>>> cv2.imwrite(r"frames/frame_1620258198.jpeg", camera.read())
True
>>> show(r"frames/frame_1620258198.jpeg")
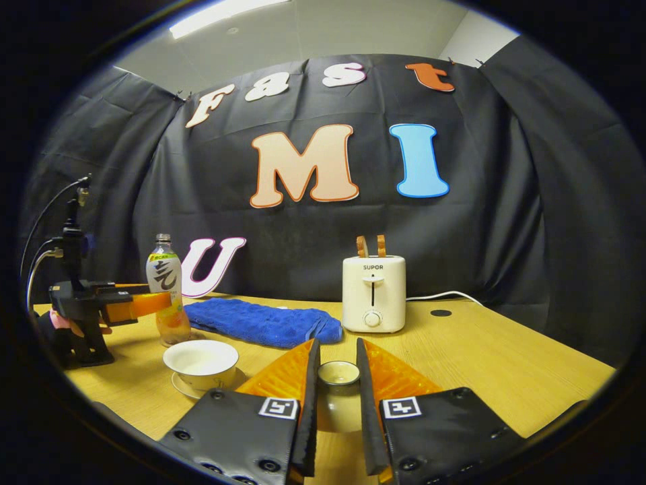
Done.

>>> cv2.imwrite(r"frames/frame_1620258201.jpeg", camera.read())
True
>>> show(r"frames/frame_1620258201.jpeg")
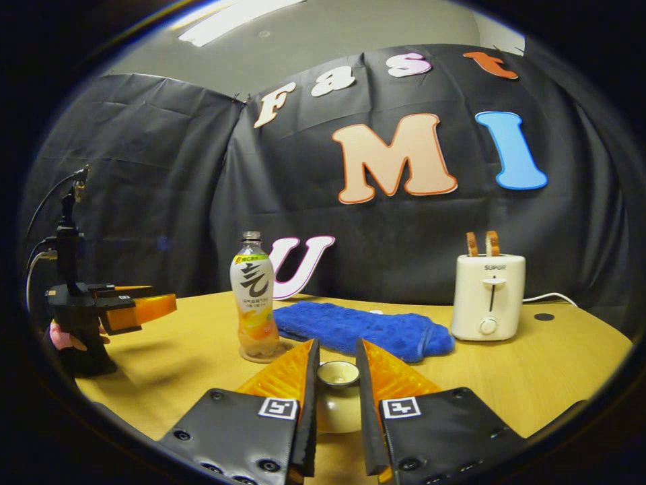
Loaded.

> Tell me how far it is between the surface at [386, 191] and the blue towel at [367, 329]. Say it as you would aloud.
Twenty inches
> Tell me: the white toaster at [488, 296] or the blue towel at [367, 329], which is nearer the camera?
The white toaster
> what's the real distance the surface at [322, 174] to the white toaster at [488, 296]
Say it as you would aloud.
Twenty-nine inches
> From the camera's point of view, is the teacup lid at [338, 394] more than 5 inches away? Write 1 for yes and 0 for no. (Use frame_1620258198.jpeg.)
0
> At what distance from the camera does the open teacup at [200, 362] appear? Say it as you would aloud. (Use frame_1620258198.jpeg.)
Eight inches
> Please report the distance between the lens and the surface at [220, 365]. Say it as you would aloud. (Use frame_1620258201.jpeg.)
Ten inches
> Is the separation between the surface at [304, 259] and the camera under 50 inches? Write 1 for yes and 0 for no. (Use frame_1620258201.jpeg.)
1
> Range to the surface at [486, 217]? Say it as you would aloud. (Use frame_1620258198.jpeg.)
Twenty-three inches
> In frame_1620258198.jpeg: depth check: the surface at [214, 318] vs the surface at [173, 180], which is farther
The surface at [173, 180]
